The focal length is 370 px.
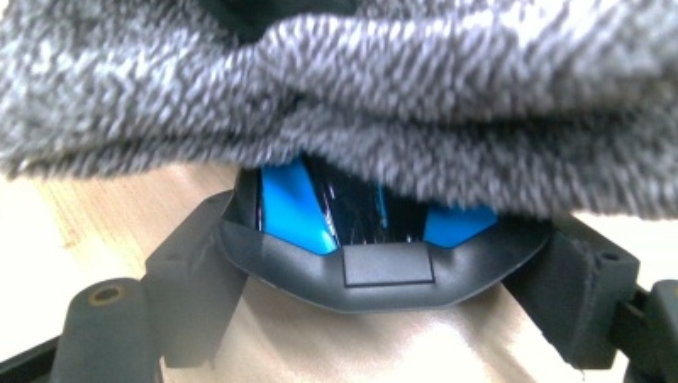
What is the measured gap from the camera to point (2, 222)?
0.11 metres

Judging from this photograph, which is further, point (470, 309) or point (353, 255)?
point (470, 309)

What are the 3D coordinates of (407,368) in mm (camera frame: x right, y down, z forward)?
(17, 44, 92)

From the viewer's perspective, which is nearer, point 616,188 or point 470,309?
point 616,188

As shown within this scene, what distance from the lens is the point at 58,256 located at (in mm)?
107

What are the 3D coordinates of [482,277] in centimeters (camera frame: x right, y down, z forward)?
(2.7, 1.6, 6.9)

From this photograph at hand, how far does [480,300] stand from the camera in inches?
3.94

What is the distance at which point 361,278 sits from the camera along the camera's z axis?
68 millimetres

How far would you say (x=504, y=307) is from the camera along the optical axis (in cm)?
9.9

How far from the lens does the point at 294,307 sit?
0.326ft

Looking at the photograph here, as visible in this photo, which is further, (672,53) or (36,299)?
(36,299)

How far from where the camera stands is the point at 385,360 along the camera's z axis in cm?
9.3

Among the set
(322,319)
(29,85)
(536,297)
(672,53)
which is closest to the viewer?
(672,53)

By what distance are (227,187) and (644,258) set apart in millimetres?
126

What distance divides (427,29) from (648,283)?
10.5 centimetres

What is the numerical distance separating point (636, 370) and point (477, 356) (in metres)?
0.04

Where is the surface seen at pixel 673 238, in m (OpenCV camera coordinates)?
(0.100, 0.014, 0.109)

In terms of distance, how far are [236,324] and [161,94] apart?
0.06 m

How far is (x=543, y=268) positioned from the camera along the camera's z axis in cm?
7.5

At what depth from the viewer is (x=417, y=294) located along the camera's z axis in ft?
0.22

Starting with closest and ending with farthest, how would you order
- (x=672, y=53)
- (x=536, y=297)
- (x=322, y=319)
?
(x=672, y=53) < (x=536, y=297) < (x=322, y=319)

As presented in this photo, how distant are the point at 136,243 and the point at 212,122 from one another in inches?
2.66

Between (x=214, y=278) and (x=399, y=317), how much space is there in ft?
0.16
